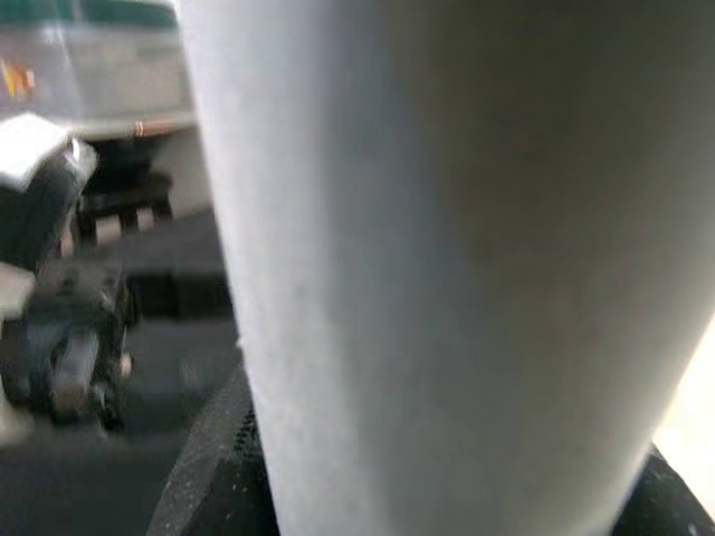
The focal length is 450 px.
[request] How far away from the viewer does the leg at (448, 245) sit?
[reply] 1.9 inches.
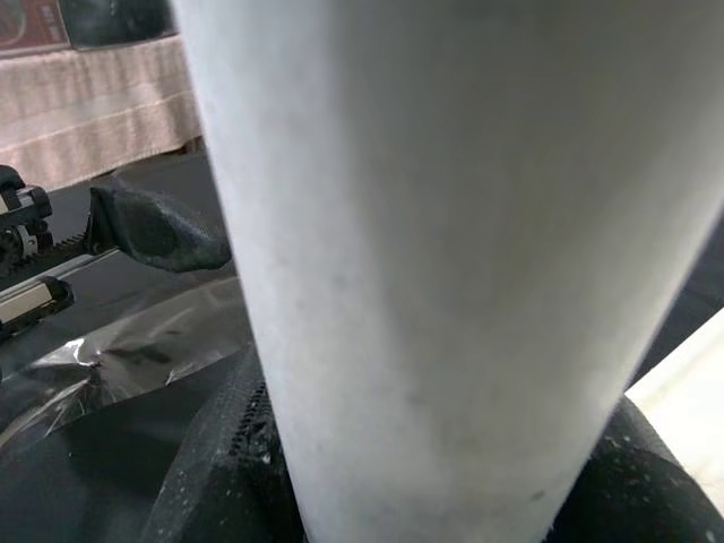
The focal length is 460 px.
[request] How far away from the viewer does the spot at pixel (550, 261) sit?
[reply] 1.6 inches.
